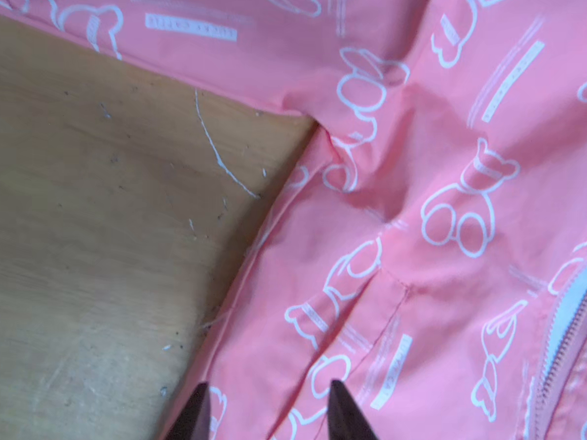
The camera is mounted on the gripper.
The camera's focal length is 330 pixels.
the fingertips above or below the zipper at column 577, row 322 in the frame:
below
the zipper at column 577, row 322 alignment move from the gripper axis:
right 20 cm, down 7 cm
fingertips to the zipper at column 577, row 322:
23 cm
